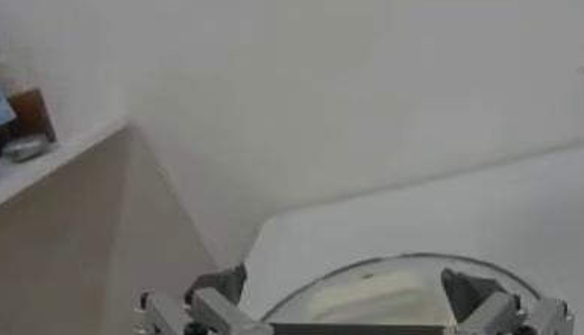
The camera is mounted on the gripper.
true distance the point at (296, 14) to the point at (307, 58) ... 5.7 centimeters
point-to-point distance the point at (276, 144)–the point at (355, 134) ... 11.2 centimeters
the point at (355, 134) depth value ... 67.2 centimeters
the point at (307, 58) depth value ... 65.1 centimeters
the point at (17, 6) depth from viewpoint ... 71.0 centimeters
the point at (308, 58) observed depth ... 65.0 centimeters
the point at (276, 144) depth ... 70.0 centimeters
